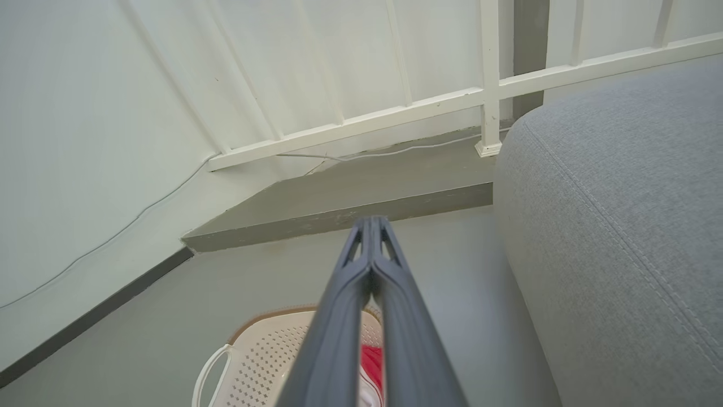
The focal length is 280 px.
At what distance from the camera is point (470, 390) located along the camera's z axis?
1.349ft

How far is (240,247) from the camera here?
2.888 feet

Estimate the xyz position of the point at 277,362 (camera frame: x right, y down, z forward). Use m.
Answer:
(-0.154, 0.294, 0.505)

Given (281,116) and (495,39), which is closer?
(495,39)

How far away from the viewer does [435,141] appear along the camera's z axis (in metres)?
0.89

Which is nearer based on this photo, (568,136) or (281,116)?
(568,136)

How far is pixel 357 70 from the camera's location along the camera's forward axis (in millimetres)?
885

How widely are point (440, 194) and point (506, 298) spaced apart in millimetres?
280

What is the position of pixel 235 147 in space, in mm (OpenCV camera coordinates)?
(-402, -180, 883)

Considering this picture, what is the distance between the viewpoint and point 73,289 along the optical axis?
0.75 m

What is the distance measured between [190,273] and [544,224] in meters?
0.94

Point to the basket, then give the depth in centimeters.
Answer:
(260, 351), 48.3 centimeters

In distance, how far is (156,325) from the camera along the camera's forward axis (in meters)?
0.72

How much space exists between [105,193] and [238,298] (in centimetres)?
46.6

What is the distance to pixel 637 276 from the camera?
0.18m

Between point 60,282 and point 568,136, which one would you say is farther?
point 60,282

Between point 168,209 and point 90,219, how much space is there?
18.4 centimetres

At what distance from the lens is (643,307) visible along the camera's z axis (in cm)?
17.4
